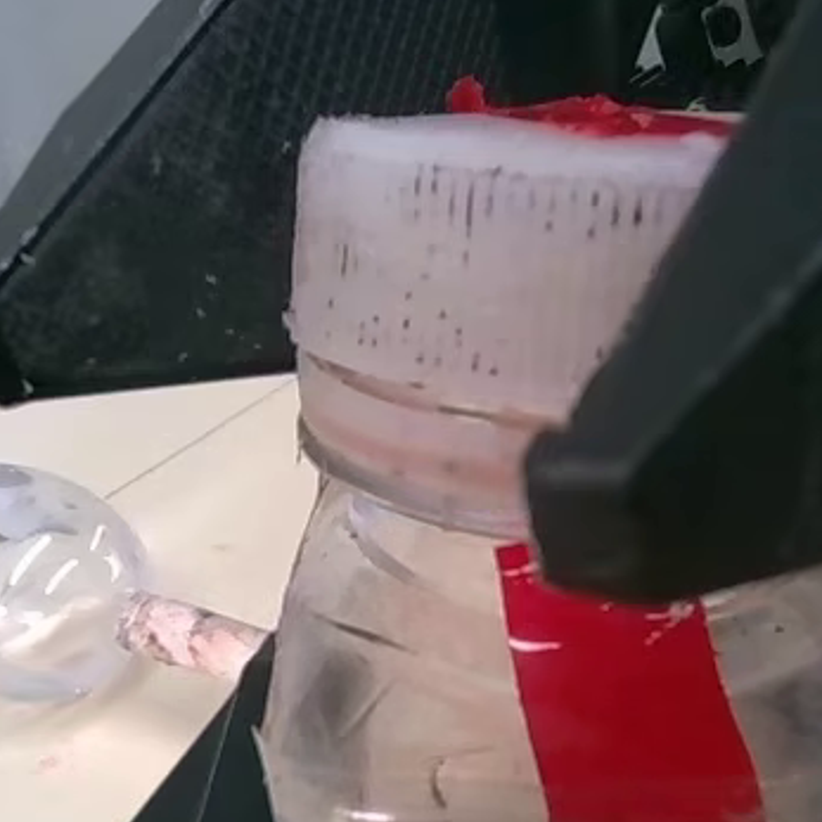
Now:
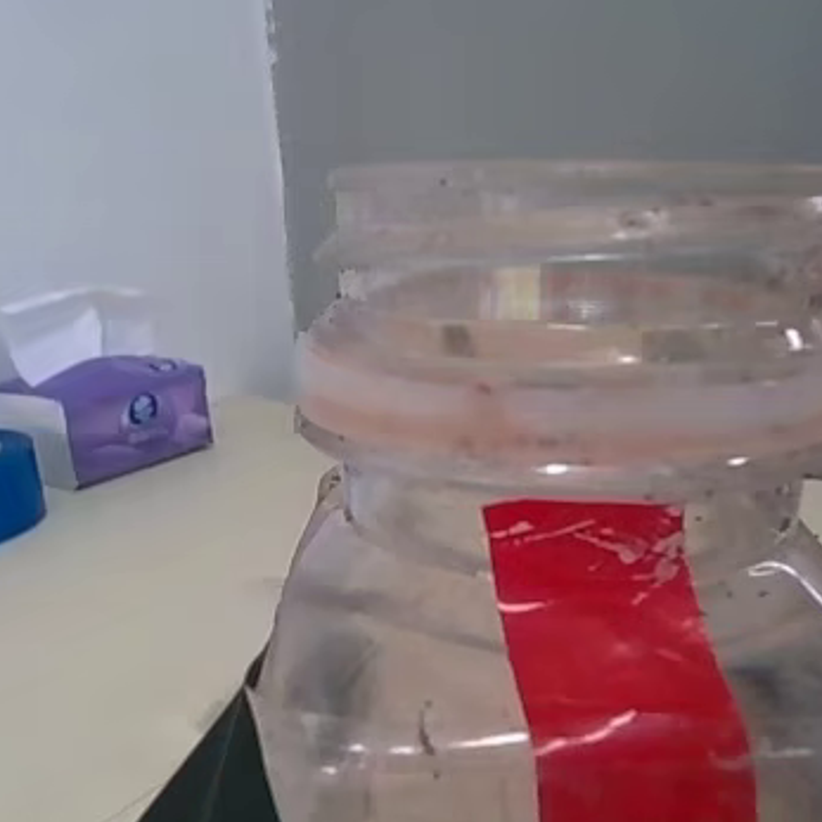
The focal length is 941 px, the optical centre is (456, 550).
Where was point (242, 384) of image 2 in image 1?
out of view
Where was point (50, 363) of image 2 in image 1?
out of view
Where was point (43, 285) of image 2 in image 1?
out of view
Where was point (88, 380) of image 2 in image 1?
out of view
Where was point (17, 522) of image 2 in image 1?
out of view
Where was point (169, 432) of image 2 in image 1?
out of view
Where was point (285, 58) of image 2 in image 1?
out of view
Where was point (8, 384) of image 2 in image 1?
out of view
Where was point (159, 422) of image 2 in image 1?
out of view
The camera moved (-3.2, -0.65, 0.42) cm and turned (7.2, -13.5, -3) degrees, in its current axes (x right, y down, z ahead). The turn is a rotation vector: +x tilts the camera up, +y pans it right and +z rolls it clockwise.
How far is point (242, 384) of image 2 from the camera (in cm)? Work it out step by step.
Match in image 1: out of view, so can't triangulate
Estimated depth ≈ 82.0 cm
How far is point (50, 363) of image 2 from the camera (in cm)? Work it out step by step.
Match in image 1: out of view, so can't triangulate
Estimated depth ≈ 61.9 cm
